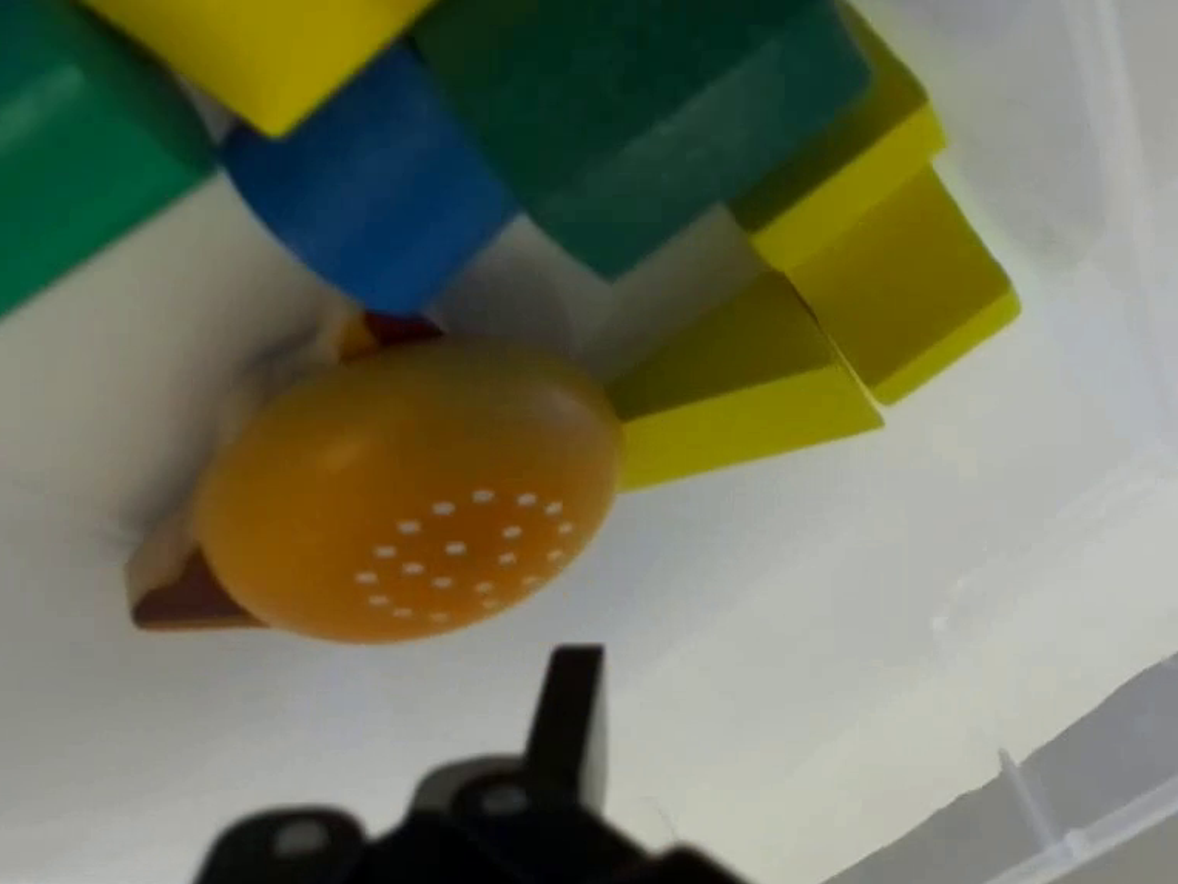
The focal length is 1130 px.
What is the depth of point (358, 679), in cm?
26.8
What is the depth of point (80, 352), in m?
0.166
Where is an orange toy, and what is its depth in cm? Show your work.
Location: (409, 491)
Endpoints: (209, 562), (618, 421)
Span in the image = √((618 - 209)² + (562 - 421)²) = 433 px
Actual span ≈ 7.0 cm
Depth = focal length × actual span / span in the image = 1130 × 7.0 / 433 = 18.3 cm
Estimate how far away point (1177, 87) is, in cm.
21.9
